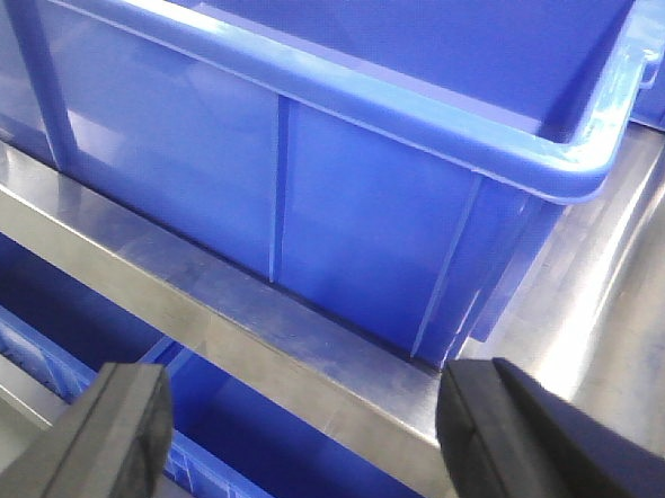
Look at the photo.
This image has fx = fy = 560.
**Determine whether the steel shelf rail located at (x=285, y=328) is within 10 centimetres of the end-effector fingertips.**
nope

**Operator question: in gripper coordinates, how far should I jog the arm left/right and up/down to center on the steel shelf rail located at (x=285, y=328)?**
0.9 centimetres to the left, then 9.0 centimetres down

